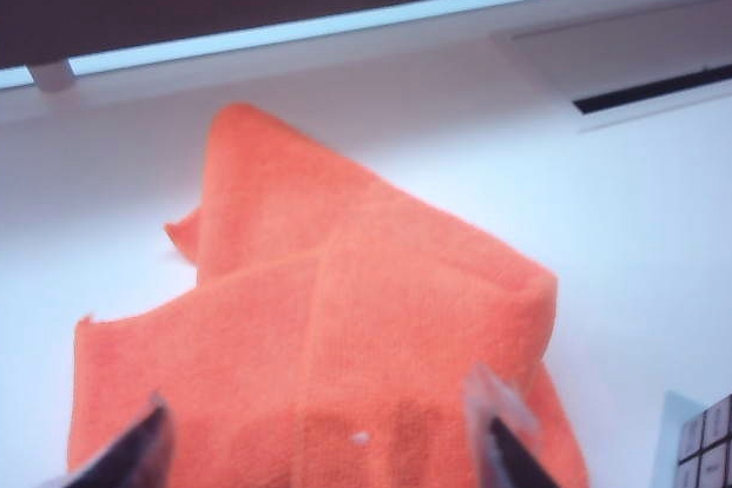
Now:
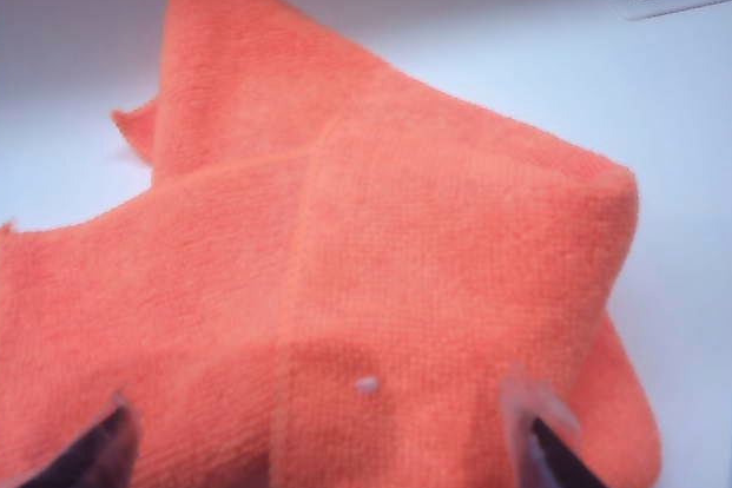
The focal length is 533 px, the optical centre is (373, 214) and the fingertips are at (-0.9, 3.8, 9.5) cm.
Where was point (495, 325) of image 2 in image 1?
[450, 394]
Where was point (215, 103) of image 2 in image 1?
[244, 217]
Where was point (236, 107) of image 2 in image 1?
[261, 219]
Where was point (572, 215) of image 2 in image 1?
[502, 315]
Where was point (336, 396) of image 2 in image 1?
[338, 446]
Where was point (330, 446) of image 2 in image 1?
[334, 483]
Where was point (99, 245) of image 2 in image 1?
[157, 332]
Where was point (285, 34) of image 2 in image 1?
[299, 160]
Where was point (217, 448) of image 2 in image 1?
[252, 485]
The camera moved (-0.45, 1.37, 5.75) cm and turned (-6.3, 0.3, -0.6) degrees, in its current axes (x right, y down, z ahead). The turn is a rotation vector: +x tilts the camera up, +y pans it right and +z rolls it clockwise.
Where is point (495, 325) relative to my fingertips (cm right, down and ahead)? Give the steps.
Same point in image 1: (450, 394)
Lens distortion: small
Without the rotation = (450, 394) rotated by (6.3, -0.3, 0.6) degrees = (443, 331)
Shift in x = 443 − 495 = -52 px
Pixels from centre = 443 − 373 = 70 px
Depth = (focal length × move right − pixels from centre × move ahead) / shift = (533 × (-0.45) − 70 × 5.75) / (-52) = (-239.85 − 402.5) / (-52) = -642.35 / (-52) = 12.4 cm
Right of the camera = (x − centre x) × depth / focal length = (495 − 373) × 12.4 / 533 = 2.8 cm
Down from the camera = (y − centre y) × depth / focal length = (325 − 214) × 12.4 / 533 = 2.6 cm
Offset = (right, down, depth) − fingertips = (2.8, 2.6, 12.4) − (-0.9, 3.8, 9.5) = (3.7, -1.2, 2.9) cm
Between the fingers? no
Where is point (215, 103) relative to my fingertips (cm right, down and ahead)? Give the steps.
Same point in image 1: (244, 217)
Lens distortion: small
Without the rotation = (244, 217) rotated by (6.3, -0.3, 0.6) degrees = (241, 157)
Shift in y = 157 − 103 = 54 px
Pixels from centre = 157 − 214 = -57 px
Depth = (focal length × move down − pixels from centre × move ahead) / shift = (533 × 1.37 − (-57) × 5.75) / 54 = (730.21 − (-327.75)) / 54 = 1057.96 / 54 = 19.6 cm
Right of the camera = (x − centre x) × depth / focal length = (215 − 373) × 19.6 / 533 = -5.8 cm
Down from the camera = (y − centre y) × depth / focal length = (103 − 214) × 19.6 / 533 = -4.1 cm
Offset = (right, down, depth) − fingertips = (-5.8, -4.1, 19.6) − (-0.9, 3.8, 9.5) = (-4.9, -7.9, 10.1) cm
Between the fingers? no
